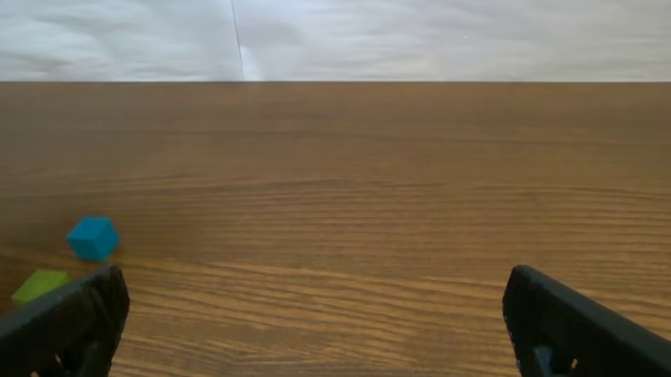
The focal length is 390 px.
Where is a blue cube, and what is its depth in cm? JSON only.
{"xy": [93, 238], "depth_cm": 33.0}
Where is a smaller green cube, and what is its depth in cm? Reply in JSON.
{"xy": [45, 280], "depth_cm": 28.8}
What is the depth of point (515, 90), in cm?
57.1
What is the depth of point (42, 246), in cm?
36.2
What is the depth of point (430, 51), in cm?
58.5
